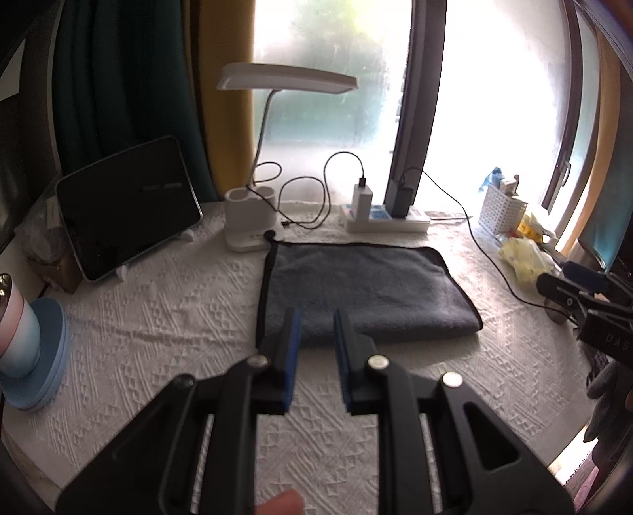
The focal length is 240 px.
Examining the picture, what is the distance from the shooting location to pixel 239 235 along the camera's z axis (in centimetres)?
39.5

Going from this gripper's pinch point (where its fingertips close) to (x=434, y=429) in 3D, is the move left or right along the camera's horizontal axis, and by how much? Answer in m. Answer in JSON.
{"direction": "right", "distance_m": 0.040}

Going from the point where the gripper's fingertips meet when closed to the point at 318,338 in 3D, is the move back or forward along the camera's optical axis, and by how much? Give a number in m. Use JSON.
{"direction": "forward", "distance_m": 0.117}

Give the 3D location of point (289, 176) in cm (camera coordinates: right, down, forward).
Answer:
(-6.6, -21.0, 60.7)

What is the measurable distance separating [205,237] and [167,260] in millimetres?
84

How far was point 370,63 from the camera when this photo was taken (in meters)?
0.43

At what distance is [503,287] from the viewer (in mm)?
351

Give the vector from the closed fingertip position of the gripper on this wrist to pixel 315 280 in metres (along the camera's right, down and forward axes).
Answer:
(0.001, -0.004, 0.203)

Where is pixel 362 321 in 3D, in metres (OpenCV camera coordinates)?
(0.054, 0.072, 0.264)

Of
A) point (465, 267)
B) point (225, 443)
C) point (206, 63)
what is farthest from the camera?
point (465, 267)

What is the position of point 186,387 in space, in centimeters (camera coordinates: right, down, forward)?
(-4.2, 4.3, 6.4)

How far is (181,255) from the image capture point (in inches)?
14.08

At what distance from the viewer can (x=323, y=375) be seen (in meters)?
0.23

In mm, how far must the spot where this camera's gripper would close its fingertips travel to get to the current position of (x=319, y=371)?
135

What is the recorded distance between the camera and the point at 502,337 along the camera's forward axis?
26.7cm

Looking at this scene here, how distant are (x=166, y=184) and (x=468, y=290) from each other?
0.55 meters

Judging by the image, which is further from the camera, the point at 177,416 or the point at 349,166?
the point at 349,166

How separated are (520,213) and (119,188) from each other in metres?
0.84

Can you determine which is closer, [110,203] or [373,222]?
[110,203]

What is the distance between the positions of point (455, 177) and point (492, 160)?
17.2 centimetres

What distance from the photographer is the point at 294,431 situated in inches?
7.19

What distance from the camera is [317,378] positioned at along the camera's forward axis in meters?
0.23

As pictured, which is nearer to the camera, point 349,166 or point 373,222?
point 373,222

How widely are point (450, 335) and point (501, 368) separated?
0.323ft

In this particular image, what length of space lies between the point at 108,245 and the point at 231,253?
0.21 meters

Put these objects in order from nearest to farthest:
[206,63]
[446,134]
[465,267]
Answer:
1. [206,63]
2. [465,267]
3. [446,134]

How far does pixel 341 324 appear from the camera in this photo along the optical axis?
10.4 centimetres
